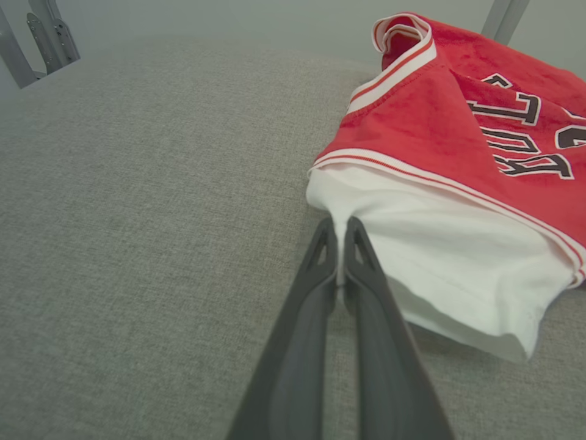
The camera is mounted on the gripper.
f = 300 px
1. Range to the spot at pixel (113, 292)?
15.4 cm
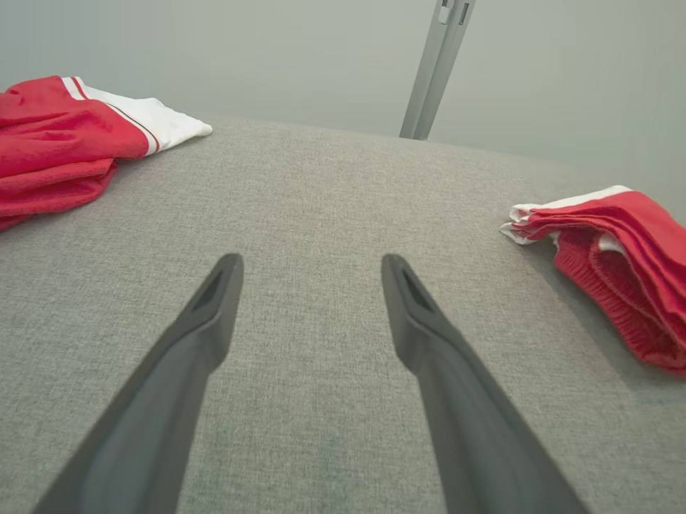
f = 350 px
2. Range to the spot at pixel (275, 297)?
20.4 cm
